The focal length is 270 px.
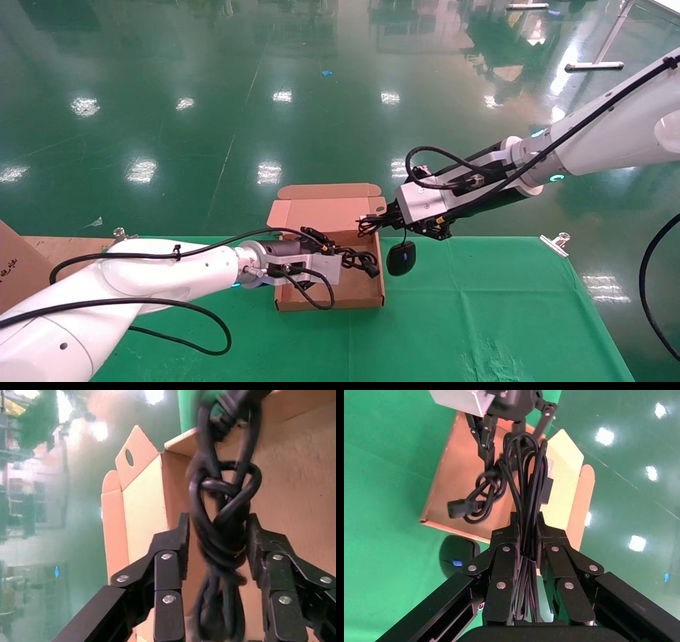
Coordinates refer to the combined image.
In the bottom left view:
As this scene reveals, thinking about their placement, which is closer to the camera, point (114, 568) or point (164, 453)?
point (164, 453)

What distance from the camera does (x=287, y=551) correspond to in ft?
0.39

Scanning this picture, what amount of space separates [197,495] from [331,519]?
143 mm

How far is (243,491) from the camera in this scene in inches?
5.56

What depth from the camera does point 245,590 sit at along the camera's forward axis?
0.930 ft

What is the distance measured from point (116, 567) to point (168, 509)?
0.20 meters

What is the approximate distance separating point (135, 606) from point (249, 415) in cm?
10.8

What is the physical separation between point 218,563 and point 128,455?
0.987ft

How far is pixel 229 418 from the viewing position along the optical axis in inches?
5.47

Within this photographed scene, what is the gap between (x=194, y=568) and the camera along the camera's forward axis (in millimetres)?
307

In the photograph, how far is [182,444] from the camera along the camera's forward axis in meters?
0.30

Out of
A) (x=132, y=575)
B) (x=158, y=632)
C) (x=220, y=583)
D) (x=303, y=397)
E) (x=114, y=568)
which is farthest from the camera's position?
(x=114, y=568)

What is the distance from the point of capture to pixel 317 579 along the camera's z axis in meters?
0.10

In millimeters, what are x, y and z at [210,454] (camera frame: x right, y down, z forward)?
(23, -33, 145)

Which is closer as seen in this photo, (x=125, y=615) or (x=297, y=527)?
(x=125, y=615)

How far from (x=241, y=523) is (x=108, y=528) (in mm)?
353

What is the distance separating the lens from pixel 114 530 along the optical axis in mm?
464

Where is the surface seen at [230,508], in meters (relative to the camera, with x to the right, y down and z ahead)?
(0.034, -0.004, 0.142)

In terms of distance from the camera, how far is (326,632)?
97mm

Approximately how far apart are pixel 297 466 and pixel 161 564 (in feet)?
0.61

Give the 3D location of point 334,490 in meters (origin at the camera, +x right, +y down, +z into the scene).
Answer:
(0.141, -0.022, 0.214)

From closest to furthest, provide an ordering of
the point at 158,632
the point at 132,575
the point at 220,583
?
1. the point at 158,632
2. the point at 132,575
3. the point at 220,583
